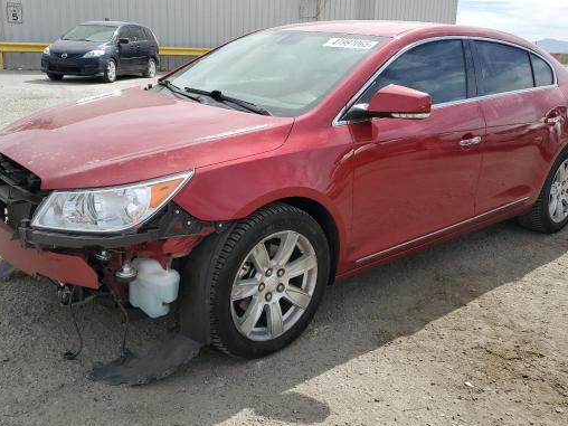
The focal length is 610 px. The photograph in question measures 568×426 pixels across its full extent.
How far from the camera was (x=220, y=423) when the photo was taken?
2.59 metres

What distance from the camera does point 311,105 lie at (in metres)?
3.19

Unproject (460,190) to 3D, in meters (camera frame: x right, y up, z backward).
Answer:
(1.13, 0.14, -3.92)

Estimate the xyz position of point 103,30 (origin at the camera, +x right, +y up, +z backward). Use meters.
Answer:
(-4.73, 4.77, -15.80)

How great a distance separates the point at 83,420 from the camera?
8.37 feet

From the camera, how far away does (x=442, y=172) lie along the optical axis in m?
3.72

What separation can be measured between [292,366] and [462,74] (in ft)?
7.27

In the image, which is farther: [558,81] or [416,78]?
[558,81]

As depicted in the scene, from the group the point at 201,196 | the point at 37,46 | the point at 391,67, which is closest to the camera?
the point at 201,196

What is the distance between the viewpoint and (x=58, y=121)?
3263 mm

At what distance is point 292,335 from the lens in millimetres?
3179

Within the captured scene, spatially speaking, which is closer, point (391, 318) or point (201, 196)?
point (201, 196)

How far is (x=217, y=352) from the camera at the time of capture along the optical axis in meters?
3.11

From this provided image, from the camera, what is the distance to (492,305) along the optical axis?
379cm

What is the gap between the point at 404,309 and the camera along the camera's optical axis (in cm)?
370

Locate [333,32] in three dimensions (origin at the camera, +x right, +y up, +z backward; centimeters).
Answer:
(32, 114, -384)

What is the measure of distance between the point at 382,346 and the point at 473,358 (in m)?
0.47

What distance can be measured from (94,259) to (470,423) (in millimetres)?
1784

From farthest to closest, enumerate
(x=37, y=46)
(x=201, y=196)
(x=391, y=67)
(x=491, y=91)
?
(x=37, y=46)
(x=491, y=91)
(x=391, y=67)
(x=201, y=196)

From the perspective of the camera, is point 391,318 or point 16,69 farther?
point 16,69

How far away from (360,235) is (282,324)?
2.17ft

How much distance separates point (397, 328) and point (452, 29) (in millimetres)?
1998

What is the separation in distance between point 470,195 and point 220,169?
2.01m
